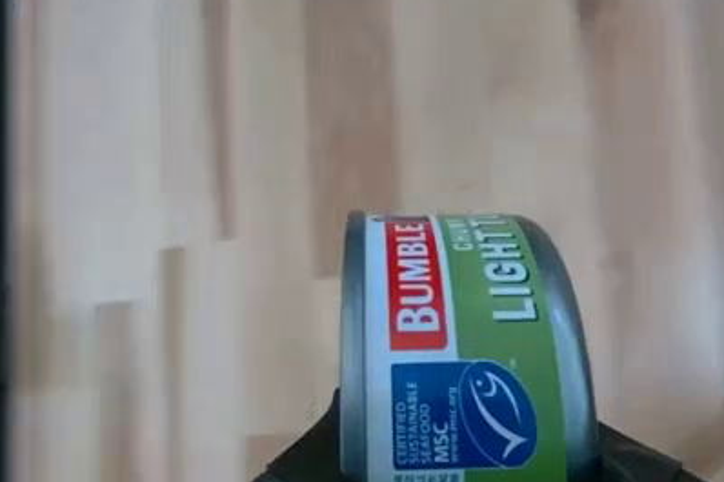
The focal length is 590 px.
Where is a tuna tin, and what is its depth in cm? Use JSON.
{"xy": [470, 426], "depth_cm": 7.8}
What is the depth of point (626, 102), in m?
0.267
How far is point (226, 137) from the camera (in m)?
0.314
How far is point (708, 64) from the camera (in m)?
0.260
